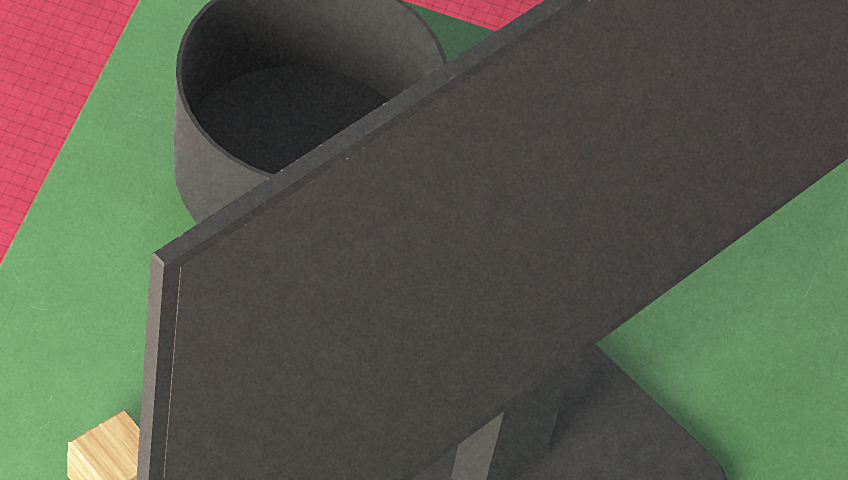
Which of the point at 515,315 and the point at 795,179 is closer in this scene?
the point at 515,315

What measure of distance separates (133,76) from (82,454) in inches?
12.37

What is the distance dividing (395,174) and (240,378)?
11.8 cm

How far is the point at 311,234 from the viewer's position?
3.905 ft

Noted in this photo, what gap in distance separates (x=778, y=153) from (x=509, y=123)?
0.34 metres

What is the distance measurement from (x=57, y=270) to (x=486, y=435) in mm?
307

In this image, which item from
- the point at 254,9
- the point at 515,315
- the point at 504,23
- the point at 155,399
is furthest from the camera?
the point at 504,23

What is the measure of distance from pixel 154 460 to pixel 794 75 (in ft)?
1.47

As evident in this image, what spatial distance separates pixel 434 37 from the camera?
1.75 meters

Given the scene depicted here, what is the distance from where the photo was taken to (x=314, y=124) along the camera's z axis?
71.28 inches

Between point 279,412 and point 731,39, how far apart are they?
0.30 m

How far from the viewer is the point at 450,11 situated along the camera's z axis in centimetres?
293.6

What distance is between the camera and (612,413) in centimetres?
170.2

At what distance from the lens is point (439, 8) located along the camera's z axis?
2936 millimetres

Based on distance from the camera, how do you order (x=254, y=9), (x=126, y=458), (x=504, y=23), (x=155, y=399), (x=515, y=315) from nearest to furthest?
1. (x=155, y=399)
2. (x=515, y=315)
3. (x=126, y=458)
4. (x=254, y=9)
5. (x=504, y=23)

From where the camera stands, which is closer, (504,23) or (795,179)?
(795,179)

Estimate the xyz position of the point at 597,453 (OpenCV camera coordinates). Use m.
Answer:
(0.105, 0.129, 1.684)

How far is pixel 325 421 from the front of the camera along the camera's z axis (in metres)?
1.35

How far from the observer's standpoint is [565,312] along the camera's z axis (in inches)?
58.75

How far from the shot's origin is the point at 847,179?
6.040ft

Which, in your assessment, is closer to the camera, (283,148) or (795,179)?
(795,179)

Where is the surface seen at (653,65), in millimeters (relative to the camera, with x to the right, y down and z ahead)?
(110, -84, 1337)

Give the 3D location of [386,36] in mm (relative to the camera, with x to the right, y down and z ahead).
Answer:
(-24, -131, 1790)
